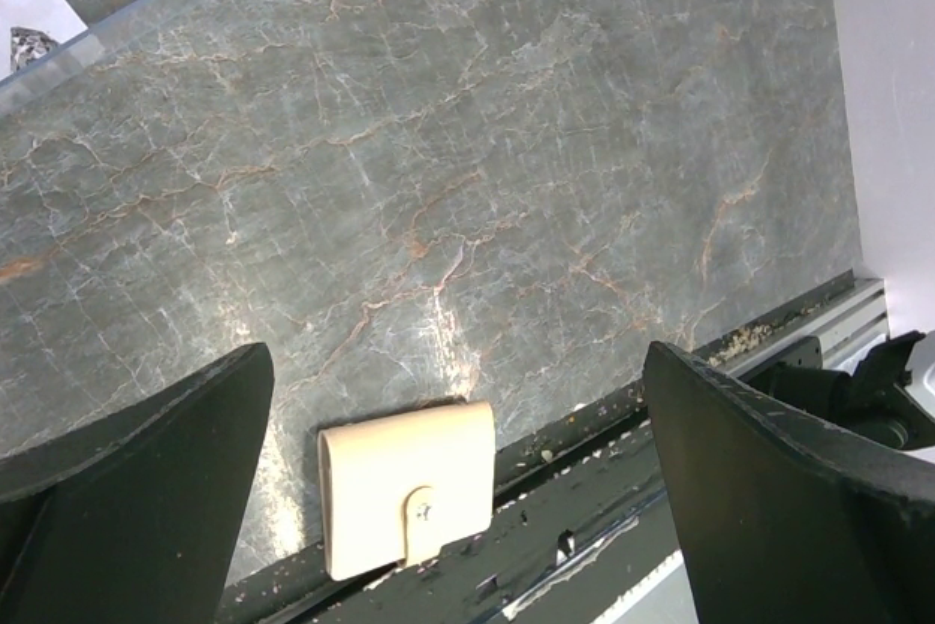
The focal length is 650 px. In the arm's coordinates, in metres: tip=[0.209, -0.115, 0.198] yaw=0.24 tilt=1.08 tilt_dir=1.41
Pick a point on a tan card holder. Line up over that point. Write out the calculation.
Tan card holder: pixel (409, 463)
Going straight down, the gripper lands at: (218, 334)
Gap right in the image ≈ 0.096 m
Gap up in the image ≈ -0.069 m
Image right, in the arm's axes = (cos(yaw), sin(yaw)) = (cos(0.24), sin(0.24)) = (0.971, 0.238)
Image up, in the arm's axes = (-sin(yaw), cos(yaw)) = (-0.238, 0.971)
Move = gap right · image right + gap up · image up = 0.096 · (0.971, 0.238) + (-0.069) · (-0.238, 0.971) = (0.110, -0.044) m
Target = tip + move = (0.209, -0.115) + (0.110, -0.044) = (0.319, -0.159) m
Length of the move = √(0.110² + (-0.044)²) = 0.118 m
Already lined up (within 0.02 m)? 0.118 ≥ 0.02, so no
